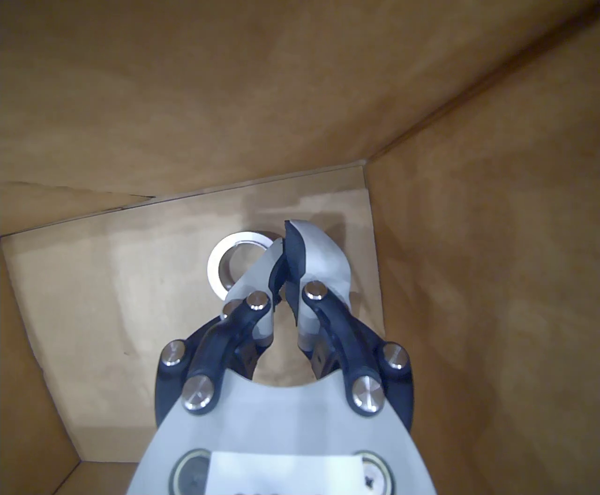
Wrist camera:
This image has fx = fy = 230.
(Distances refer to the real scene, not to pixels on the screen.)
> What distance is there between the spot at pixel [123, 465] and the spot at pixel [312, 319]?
9.9 in
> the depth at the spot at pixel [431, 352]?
3.9 in
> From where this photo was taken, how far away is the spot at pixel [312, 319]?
3.3 in
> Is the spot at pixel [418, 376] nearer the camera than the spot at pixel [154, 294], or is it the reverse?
the spot at pixel [418, 376]
